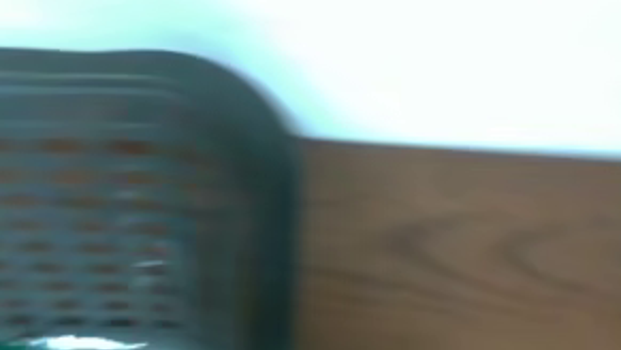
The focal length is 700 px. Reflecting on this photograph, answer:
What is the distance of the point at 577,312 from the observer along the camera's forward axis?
0.546 m

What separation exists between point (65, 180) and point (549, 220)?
16.09 inches

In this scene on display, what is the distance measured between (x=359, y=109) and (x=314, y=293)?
0.519 ft

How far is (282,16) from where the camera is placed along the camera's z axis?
0.513 m

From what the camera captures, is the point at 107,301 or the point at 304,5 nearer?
the point at 107,301

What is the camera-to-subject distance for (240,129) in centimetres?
29.8

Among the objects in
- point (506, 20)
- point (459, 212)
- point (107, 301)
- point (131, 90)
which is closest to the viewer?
point (131, 90)

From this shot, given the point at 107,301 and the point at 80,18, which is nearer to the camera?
the point at 107,301

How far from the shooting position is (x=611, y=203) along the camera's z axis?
0.604m

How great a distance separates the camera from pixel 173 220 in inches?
14.45

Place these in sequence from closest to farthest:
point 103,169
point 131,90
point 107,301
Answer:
point 131,90
point 103,169
point 107,301

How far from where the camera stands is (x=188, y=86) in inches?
11.75

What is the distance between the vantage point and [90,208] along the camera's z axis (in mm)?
363

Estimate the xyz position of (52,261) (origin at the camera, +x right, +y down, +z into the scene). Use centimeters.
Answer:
(-15.5, 5.2, 40.7)

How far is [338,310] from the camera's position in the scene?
21.30 inches

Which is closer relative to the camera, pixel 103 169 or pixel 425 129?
pixel 103 169

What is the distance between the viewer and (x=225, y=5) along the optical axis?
507 millimetres

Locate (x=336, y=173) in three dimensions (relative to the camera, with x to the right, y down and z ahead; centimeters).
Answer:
(2.1, -0.1, 61.3)

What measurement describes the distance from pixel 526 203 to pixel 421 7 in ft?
0.676

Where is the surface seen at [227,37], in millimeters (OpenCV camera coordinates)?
(-65, -107, 532)

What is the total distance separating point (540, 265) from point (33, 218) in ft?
1.285

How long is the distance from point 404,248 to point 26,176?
0.323 meters

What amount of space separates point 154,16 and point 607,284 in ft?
1.349
